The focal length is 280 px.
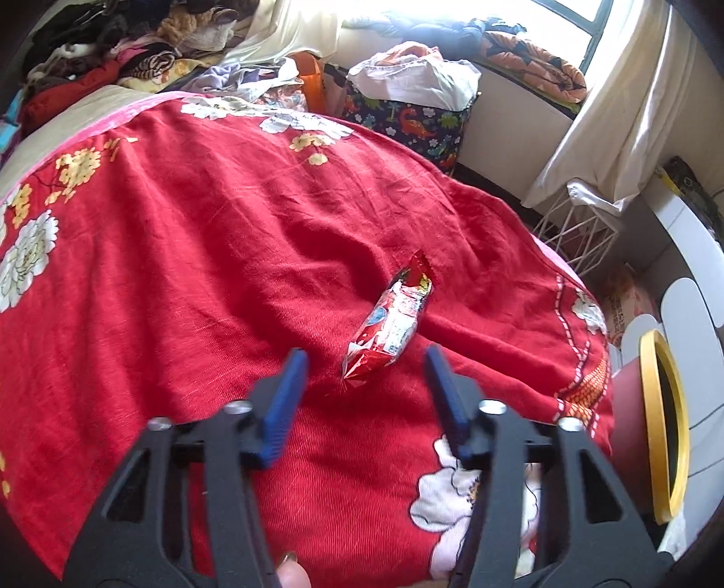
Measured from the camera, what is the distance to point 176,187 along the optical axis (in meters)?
0.18

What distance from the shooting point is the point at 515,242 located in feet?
0.70

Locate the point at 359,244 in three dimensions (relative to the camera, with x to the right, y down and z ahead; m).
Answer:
(-0.001, -0.027, 0.168)

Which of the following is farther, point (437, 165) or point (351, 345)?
point (437, 165)

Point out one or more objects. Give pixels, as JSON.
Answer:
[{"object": "yellow-rimmed bin", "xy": [660, 426]}]

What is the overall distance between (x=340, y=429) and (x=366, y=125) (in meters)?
1.08

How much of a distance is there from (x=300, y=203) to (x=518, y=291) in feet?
0.61

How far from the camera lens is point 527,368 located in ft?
0.52

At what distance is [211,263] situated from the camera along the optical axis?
14.8 centimetres

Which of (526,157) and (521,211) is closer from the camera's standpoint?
(526,157)

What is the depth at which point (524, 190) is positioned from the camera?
119.2cm

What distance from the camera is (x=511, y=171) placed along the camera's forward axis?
116.9cm

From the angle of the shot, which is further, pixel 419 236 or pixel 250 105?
pixel 250 105

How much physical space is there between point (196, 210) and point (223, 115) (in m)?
0.20

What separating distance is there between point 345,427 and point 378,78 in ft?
3.25

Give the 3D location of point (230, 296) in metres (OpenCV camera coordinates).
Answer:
(-0.070, 0.004, 0.137)

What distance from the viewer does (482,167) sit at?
1236 millimetres

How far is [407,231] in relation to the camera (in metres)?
0.19
